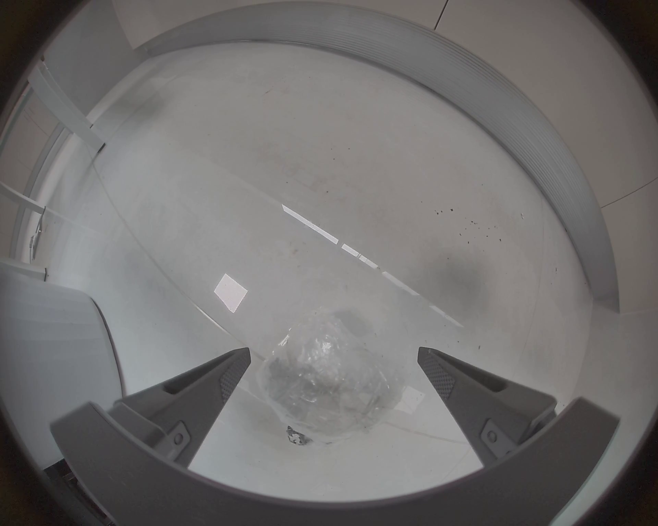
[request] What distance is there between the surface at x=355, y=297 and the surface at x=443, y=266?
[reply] 86 millimeters
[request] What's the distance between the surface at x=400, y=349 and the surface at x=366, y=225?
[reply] 105 millimeters
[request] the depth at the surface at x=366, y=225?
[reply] 144 millimeters
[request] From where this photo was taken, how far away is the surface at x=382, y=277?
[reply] 138 millimeters
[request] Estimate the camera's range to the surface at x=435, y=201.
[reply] 154 millimeters
